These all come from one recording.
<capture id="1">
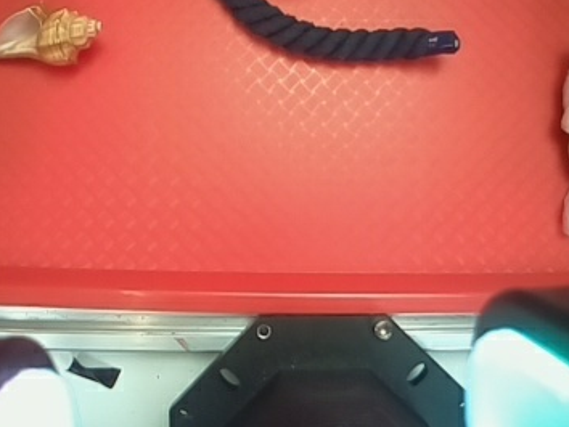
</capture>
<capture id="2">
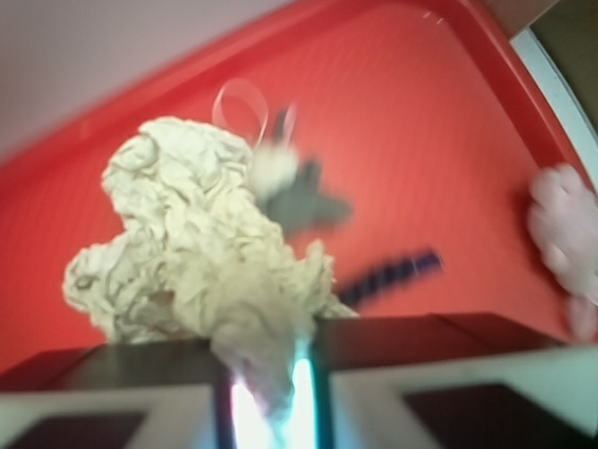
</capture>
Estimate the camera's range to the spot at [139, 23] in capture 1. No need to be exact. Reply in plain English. The depth at the spot at [139, 23] in capture 1 is 278 millimetres.
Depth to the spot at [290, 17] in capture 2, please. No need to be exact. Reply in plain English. The distance between the lens and the spot at [290, 17] in capture 2 is 196 millimetres.
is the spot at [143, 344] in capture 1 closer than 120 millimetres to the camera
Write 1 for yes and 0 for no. 0
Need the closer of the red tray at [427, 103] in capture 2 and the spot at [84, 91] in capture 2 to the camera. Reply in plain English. Comparing the red tray at [427, 103] in capture 2 and the spot at [84, 91] in capture 2, the smaller distance from the camera belongs to the spot at [84, 91] in capture 2.
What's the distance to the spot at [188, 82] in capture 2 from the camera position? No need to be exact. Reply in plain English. Measured from the camera, the spot at [188, 82] in capture 2 is 192 millimetres away.
